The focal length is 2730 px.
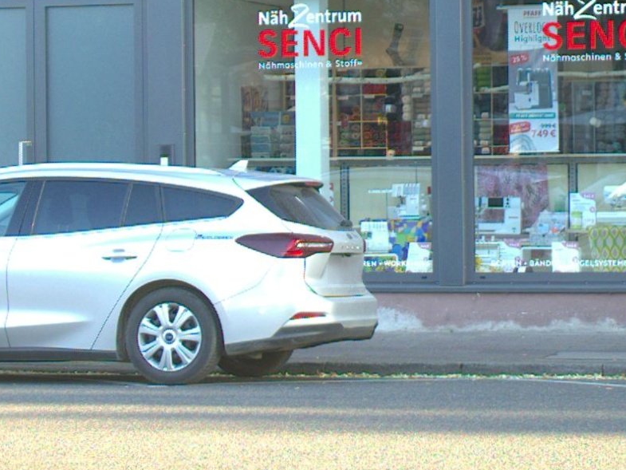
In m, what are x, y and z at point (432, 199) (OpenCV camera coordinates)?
(1.01, -0.29, 23.03)

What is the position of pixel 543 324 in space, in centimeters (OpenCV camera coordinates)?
(182, 70, 2159)

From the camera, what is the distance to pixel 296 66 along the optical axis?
2547 cm

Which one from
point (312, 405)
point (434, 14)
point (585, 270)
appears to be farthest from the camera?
point (434, 14)

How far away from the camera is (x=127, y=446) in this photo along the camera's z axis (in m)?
13.5

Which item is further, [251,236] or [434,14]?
[434,14]

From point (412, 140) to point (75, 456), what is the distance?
41.1 ft

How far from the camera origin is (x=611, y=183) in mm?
22763

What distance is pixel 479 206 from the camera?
858 inches

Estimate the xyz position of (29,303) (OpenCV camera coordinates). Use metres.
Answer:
(-1.88, 0.45, 18.19)

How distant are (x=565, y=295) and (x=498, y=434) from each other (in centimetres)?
767

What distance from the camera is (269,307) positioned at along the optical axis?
1771cm

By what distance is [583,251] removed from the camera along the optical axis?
71.9 ft

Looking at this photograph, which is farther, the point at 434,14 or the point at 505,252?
the point at 434,14

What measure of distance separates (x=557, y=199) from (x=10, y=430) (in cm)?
928

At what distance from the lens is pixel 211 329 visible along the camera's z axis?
1779cm

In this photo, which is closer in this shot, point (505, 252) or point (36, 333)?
point (36, 333)

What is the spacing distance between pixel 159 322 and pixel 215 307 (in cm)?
41

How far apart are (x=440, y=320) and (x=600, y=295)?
1330 mm

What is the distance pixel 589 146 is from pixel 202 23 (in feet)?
13.2

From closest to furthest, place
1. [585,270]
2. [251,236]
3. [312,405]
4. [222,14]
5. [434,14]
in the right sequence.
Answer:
[312,405]
[251,236]
[585,270]
[222,14]
[434,14]

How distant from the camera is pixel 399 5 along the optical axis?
25.5 meters

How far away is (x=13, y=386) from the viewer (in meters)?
18.1
